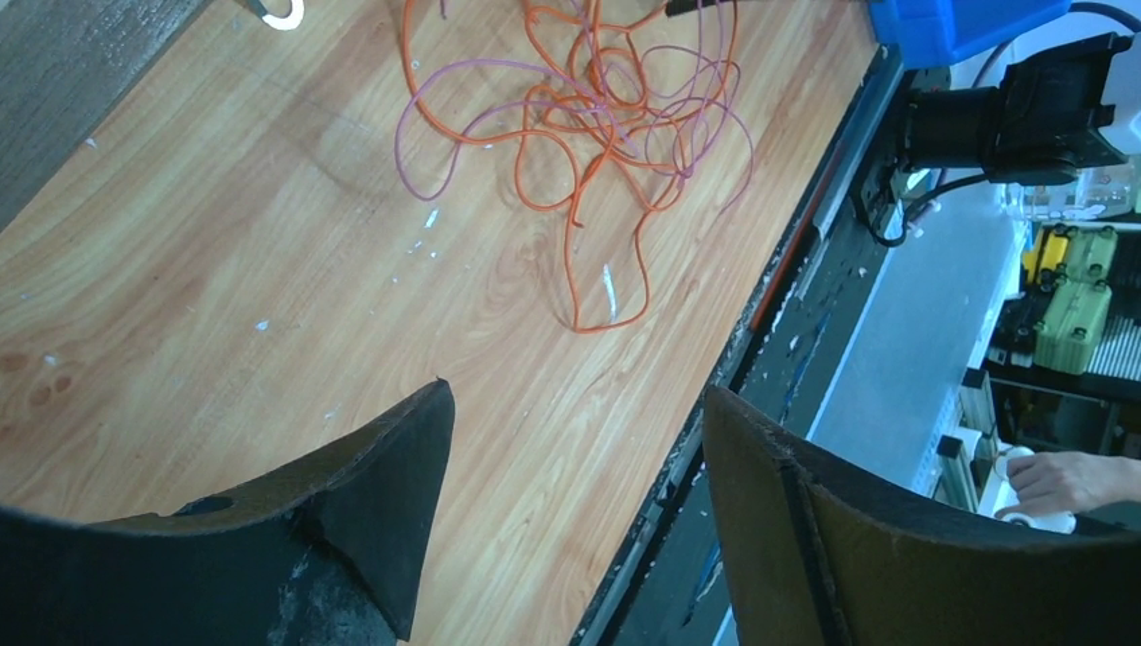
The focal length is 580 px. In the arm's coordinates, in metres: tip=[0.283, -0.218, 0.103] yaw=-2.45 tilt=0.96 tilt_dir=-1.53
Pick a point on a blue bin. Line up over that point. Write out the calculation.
Blue bin: pixel (941, 30)
Spot straight below the gripper: (407, 335)
Error right in the image ≈ 0.380 m
Error up in the image ≈ 0.178 m
Image right, in the arm's axes = (cos(yaw), sin(yaw)) = (cos(-2.45), sin(-2.45)) = (-0.770, -0.638)
Image up, in the arm's axes = (-sin(yaw), cos(yaw)) = (0.638, -0.770)
Move = error right · image right + error up · image up = 0.380 · (-0.770, -0.638) + 0.178 · (0.638, -0.770) = (-0.179, -0.380) m
Target = tip + move = (0.283, -0.218) + (-0.179, -0.380) = (0.104, -0.598) m
Distance to move = √((-0.179)² + (-0.380)²) = 0.420 m
Lined up before moving (within 0.02 m)? 0.420 ≥ 0.02, so no
